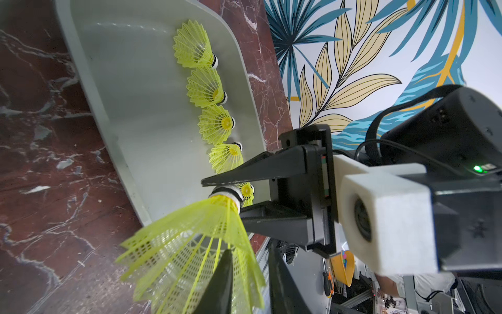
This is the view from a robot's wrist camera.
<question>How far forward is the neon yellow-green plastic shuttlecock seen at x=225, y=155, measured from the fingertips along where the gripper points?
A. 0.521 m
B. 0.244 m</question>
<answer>B</answer>
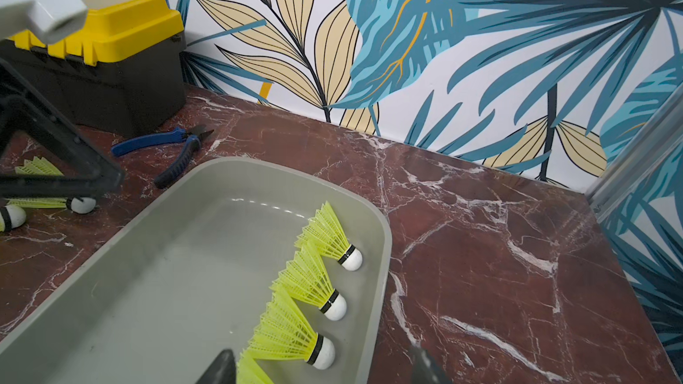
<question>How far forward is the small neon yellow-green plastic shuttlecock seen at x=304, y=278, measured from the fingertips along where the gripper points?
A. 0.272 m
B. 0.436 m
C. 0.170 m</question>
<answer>C</answer>
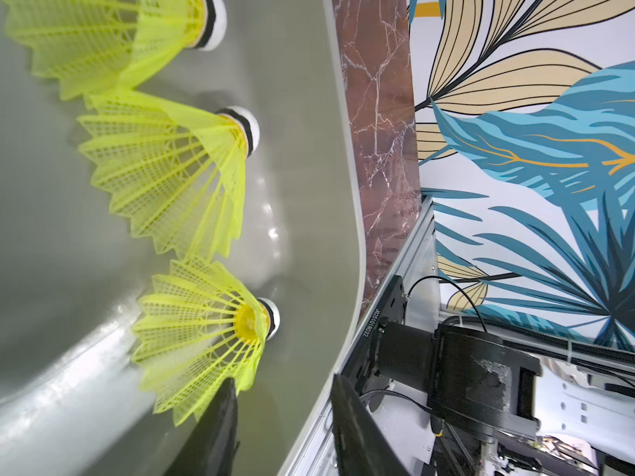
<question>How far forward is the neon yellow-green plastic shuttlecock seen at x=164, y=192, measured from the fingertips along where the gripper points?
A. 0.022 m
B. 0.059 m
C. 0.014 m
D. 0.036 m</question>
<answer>B</answer>
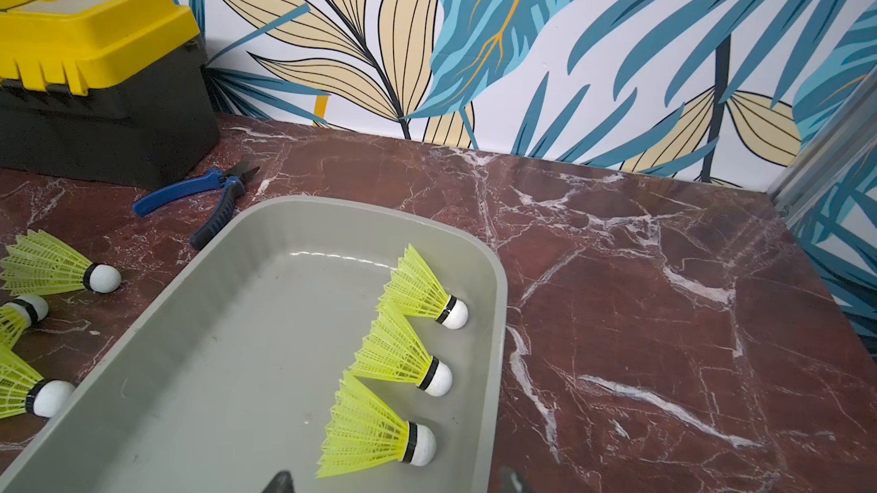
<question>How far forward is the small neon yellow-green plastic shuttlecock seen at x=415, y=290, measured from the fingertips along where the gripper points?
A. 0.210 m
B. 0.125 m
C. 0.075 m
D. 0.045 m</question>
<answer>A</answer>
